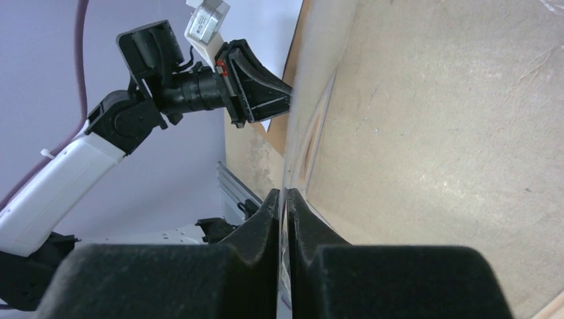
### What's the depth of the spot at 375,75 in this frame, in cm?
32.2

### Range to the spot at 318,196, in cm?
45.4

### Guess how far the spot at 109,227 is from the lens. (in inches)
28.8

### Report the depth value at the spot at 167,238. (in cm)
49.5

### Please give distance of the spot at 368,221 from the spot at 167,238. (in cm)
33.9

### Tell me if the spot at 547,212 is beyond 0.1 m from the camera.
yes

